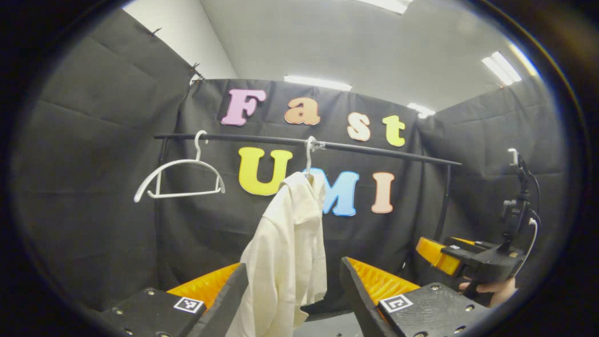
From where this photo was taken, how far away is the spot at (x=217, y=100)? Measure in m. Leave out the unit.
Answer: 1.127
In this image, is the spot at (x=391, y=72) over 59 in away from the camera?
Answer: Yes.
